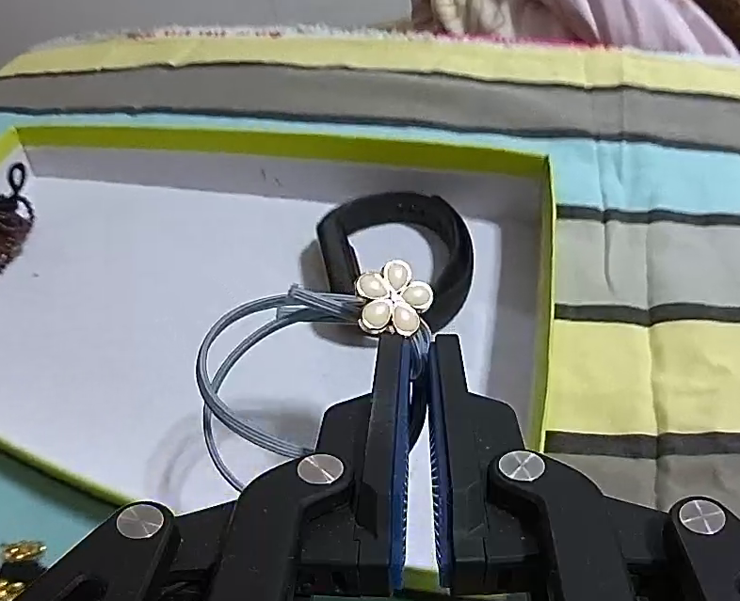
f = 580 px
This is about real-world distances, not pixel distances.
how far the spot at pixel (121, 203) from the spot at pixel (687, 57) About 33.1 centimetres
Please compare the spot at pixel (655, 90) and the spot at pixel (98, 516) and say which is nearer to the camera. The spot at pixel (98, 516)
Which is at less depth: the spot at pixel (147, 524) or the spot at pixel (127, 187)? The spot at pixel (147, 524)
Please tell me the depth of the spot at pixel (233, 121) as seen from the camera. About 29.5 centimetres
Can you tell how far the spot at pixel (687, 57) is from the camera? About 29.1 centimetres
Find the real distance, not the image one, between the spot at pixel (98, 516) and the spot at pixel (147, 524). About 11.9 centimetres
Give me the direct distance from the spot at pixel (127, 187) to the spot at pixel (655, 90). About 28.3 centimetres
